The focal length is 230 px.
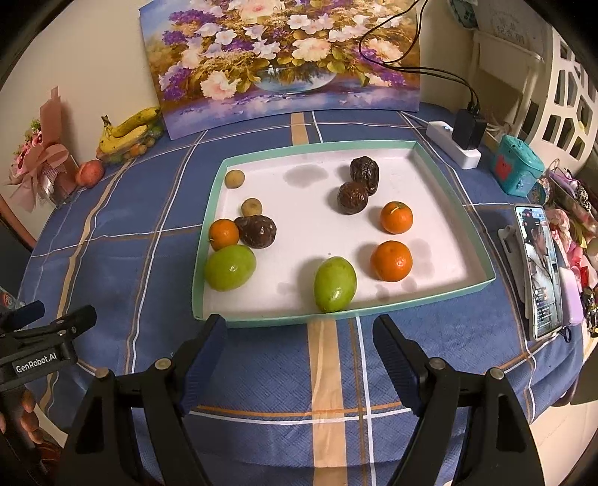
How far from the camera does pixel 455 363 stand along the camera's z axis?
0.156 metres

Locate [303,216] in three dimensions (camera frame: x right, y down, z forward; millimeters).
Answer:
(6, -46, 257)

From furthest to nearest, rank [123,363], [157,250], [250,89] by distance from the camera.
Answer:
1. [250,89]
2. [157,250]
3. [123,363]

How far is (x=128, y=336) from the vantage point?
0.651ft

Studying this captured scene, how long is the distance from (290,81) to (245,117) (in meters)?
0.124

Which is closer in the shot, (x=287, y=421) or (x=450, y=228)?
(x=287, y=421)

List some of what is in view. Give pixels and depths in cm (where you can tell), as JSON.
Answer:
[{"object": "power strip", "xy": [453, 144], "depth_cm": 29.1}, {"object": "flower painting", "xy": [284, 55]}, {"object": "phone", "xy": [538, 269]}]

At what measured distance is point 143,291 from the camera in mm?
229

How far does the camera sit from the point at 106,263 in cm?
25.9

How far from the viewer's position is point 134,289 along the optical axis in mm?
231

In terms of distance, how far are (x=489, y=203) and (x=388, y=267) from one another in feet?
0.768

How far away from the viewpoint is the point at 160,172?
1.168 ft

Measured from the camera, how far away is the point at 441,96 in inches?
16.54

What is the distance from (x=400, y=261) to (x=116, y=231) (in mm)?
408

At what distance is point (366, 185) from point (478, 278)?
16.7cm

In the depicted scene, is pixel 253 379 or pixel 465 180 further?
pixel 465 180

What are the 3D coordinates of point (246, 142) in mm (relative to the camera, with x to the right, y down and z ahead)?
(-90, -201, 360)

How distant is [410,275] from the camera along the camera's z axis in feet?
0.680
